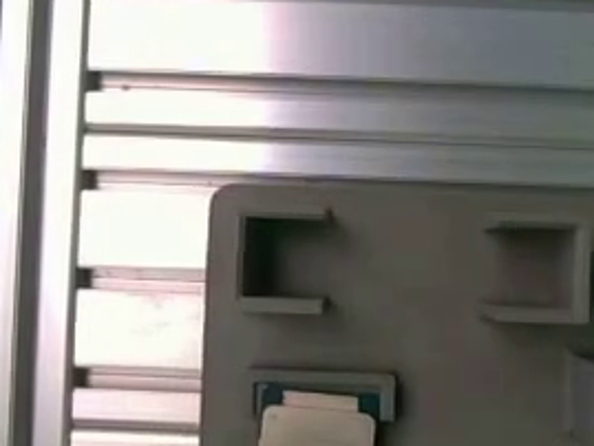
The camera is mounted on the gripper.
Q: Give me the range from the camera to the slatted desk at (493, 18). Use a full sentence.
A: The range from the camera to the slatted desk at (493, 18) is 0.351 meters.
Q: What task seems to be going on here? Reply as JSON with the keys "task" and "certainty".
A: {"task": "probably placing a part into, or removing it from, a holder on a fixture board", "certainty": "low"}
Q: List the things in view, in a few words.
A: Grooved metal surface, grey board with raised brackets, pale piece with dark teal part
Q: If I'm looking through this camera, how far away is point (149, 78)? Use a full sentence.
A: From the viewpoint of this photo, point (149, 78) is 0.363 meters away.
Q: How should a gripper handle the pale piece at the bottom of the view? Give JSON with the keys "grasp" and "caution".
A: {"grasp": "hold it gently by opposite sides of its pale body", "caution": "it sits by a raised bracket, so move slowly and avoid knocking the bracket"}
